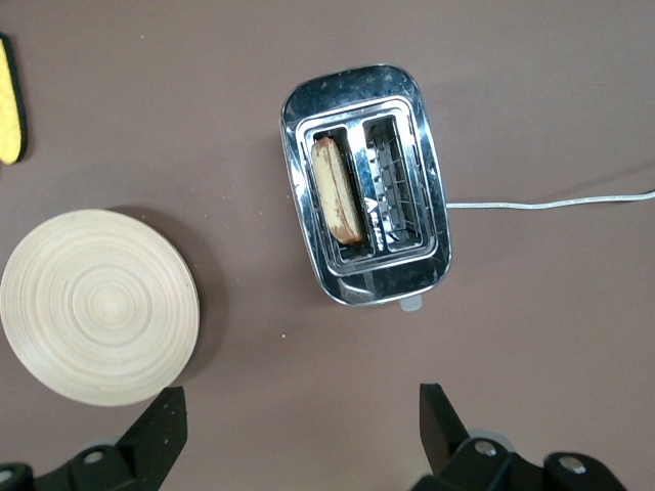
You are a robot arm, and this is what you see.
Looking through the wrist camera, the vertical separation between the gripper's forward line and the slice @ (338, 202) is 77 mm up.
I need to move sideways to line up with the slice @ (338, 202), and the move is 21 mm to the right.
